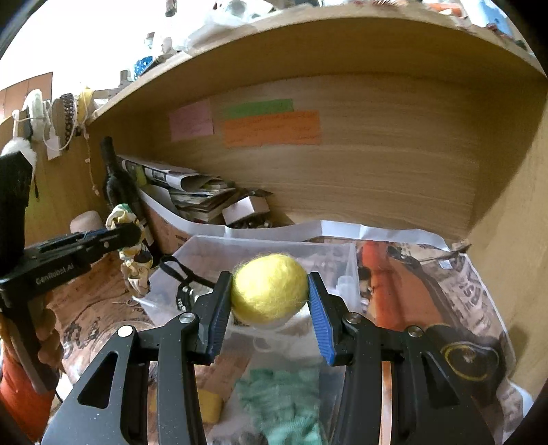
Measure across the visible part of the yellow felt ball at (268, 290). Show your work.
Actual size ≈ 3.6 cm
Opposite edges: (266, 255), (271, 322)
Size in the image = √((271 - 266)² + (322 - 255)²) = 67 px
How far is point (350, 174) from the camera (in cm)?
35.6
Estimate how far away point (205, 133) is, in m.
0.441
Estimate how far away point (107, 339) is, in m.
0.210
